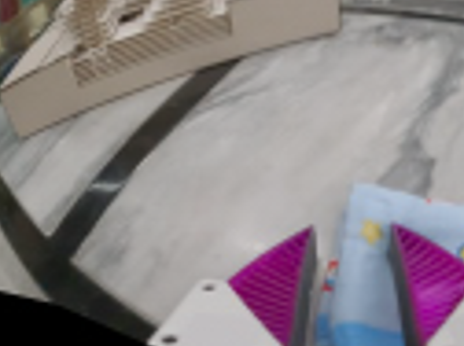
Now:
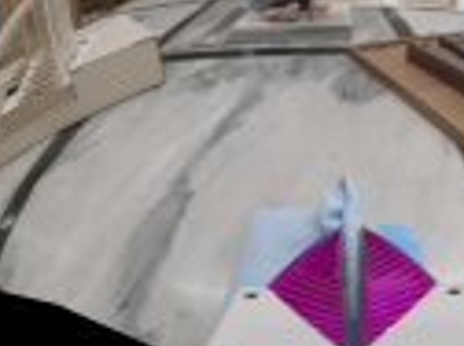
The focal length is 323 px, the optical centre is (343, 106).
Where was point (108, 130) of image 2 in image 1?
[279, 75]
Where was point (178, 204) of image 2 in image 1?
[420, 172]
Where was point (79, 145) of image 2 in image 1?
[235, 88]
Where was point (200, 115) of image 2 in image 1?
[403, 73]
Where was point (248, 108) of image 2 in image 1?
[456, 73]
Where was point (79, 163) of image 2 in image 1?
[241, 110]
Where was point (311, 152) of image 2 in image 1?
out of view
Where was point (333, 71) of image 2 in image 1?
out of view
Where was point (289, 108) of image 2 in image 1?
out of view
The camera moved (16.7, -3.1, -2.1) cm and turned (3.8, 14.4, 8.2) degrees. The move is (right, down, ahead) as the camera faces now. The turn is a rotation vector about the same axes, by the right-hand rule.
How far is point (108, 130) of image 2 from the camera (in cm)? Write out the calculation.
Match in image 1: (279, 75)
Lens distortion: too large to triangulate
Depth ≈ 37.4 cm
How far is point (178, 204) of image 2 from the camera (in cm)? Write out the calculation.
Match in image 1: (420, 172)
Lens distortion: too large to triangulate
Depth ≈ 27.6 cm
